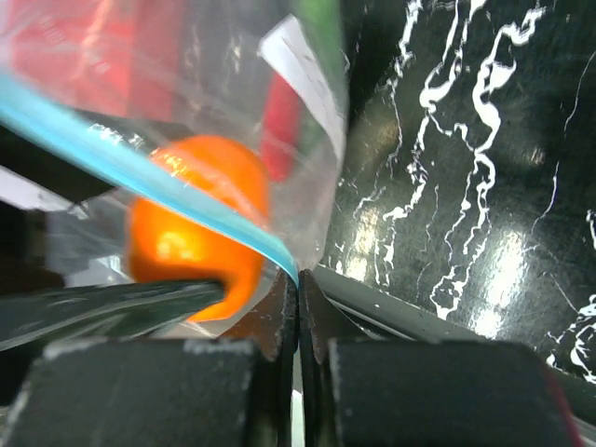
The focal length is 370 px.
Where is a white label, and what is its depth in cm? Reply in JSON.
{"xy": [284, 48], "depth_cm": 30.5}
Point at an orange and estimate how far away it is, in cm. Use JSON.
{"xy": [170, 247], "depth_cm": 14.2}
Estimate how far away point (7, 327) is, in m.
0.104
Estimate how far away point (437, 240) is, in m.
0.311
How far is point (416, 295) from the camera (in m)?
0.330
